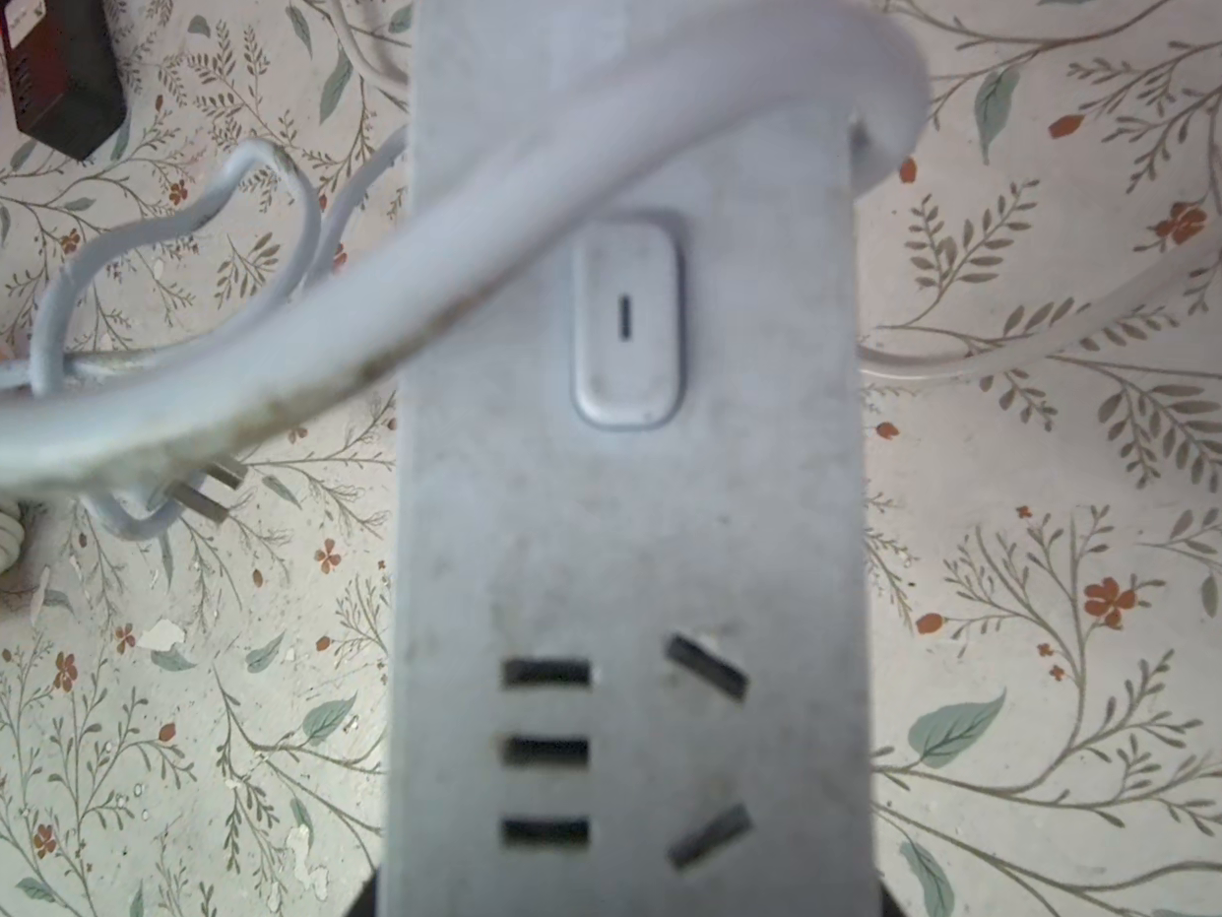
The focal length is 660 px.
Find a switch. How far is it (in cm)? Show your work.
Location: (628, 291)
Endpoints: (628, 219), (628, 428)
Size in the image = 428 - 219 = 209 px
Actual size ≈ 1.9 cm
Distance = focal length * actual size / size in the image = 660 * 1.9 / 209 = 6.0 cm
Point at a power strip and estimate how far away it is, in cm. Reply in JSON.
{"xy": [628, 873], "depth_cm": 5.8}
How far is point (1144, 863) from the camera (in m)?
0.191
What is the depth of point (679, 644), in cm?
6.1
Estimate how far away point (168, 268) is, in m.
0.371
